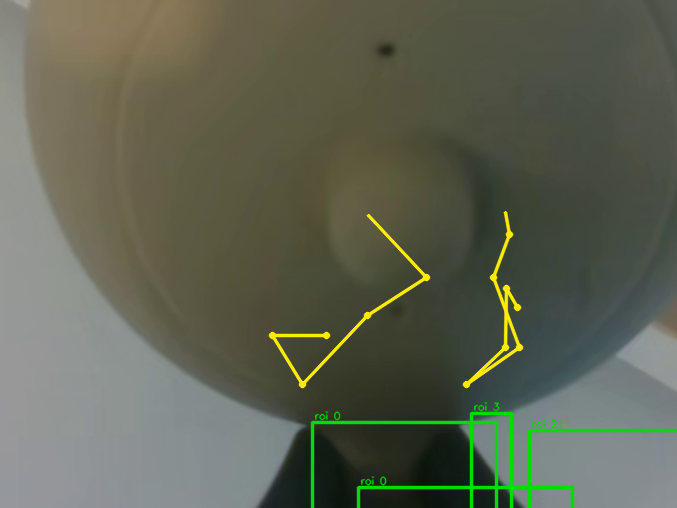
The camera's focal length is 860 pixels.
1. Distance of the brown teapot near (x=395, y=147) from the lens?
8.4 centimetres
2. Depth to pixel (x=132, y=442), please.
40.3 centimetres
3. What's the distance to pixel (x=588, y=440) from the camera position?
39.0 centimetres
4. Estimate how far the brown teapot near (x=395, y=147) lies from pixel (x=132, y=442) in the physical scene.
34.7 centimetres
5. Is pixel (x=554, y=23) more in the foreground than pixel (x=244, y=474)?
Yes
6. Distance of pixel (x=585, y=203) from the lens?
9.0 centimetres
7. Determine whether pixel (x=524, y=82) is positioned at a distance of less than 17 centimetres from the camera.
Yes
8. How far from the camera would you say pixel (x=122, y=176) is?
8.9 centimetres
